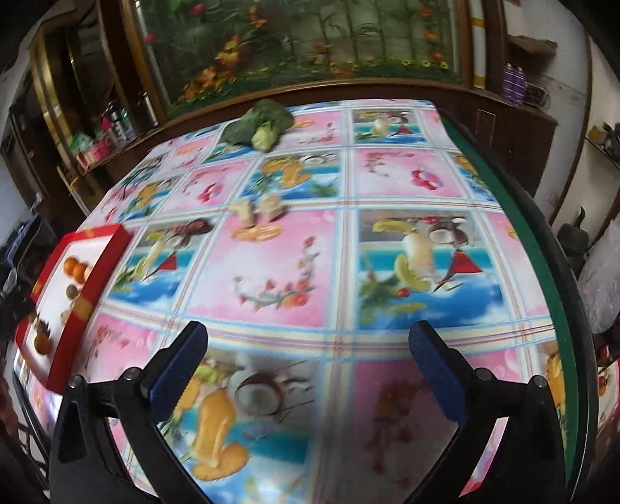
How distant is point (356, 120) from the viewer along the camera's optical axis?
390 mm

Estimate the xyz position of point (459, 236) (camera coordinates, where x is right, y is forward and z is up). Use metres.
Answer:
(0.142, 0.190, 0.018)

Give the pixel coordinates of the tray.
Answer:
[77, 302]

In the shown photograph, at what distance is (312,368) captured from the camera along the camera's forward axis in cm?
14.2

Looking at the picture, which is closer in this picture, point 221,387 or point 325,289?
point 221,387

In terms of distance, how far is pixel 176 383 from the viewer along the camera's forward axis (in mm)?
69

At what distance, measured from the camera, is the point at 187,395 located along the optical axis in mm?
137

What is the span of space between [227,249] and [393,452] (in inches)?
8.69

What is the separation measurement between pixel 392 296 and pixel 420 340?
0.252 ft

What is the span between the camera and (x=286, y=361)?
0.486 feet

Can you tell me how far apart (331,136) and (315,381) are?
37.5cm

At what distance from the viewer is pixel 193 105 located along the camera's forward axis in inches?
43.26

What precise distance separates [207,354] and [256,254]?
100mm

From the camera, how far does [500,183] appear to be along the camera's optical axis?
233mm

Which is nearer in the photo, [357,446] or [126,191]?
[357,446]

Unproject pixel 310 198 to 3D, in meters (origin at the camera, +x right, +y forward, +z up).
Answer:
(0.004, 0.261, 0.064)

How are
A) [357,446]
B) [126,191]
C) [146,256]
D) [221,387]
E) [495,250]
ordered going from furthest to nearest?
[126,191]
[146,256]
[495,250]
[221,387]
[357,446]

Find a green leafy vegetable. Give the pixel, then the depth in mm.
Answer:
[262, 118], 360 mm

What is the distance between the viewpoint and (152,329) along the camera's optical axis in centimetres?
17.9
